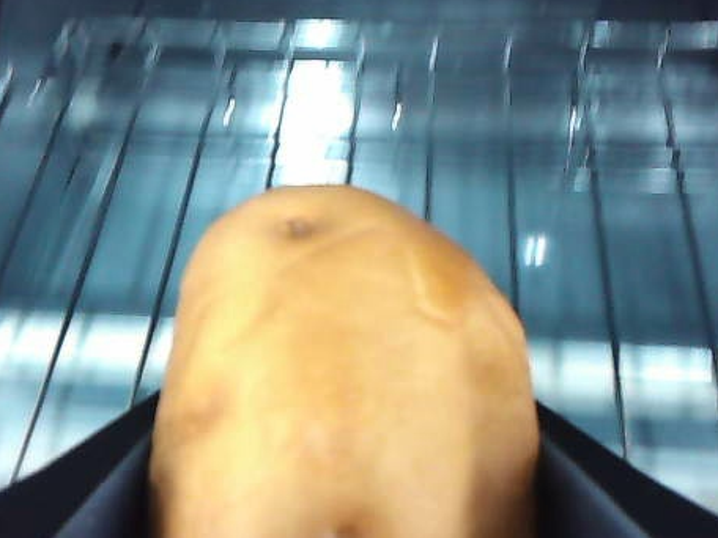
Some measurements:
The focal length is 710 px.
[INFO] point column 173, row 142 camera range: 29.6 cm
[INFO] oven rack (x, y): column 306, row 126
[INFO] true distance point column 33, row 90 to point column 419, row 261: 22.2 cm
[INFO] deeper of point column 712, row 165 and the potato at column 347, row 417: point column 712, row 165
